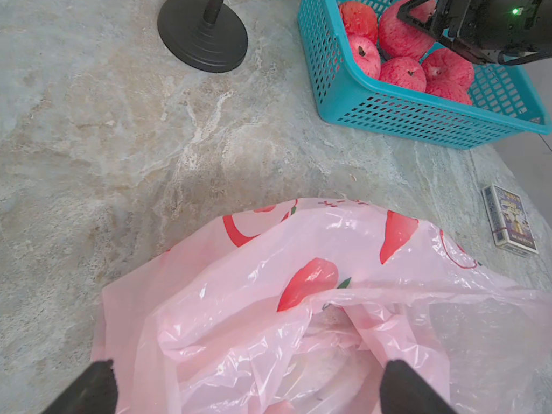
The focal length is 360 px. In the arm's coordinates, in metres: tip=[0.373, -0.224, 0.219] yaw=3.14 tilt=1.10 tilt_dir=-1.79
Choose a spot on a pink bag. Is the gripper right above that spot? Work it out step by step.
Pink bag: pixel (250, 367)
Where the gripper would land: (140, 400)
Gap right in the image: about 0.053 m
Gap up in the image: about 0.014 m
Image right, in the arm's axes = (cos(yaw), sin(yaw)) = (cos(3.14), sin(3.14)) = (-1.000, 0.002)
Image up, in the arm's axes = (-sin(yaw), cos(yaw)) = (-0.002, -1.000)
Move = gap right * image right + gap up * image up = 0.053 * (-1.000, 0.002) + 0.014 * (-0.002, -1.000) = (-0.053, -0.014) m
New position = tip + move = (0.373, -0.224) + (-0.053, -0.014) = (0.320, -0.238) m
Length of the move = sqrt((-0.053)^2 + (-0.014)^2) = 0.055 m
Lined up (within 0.02 m)? 0.055 >= 0.02, so no
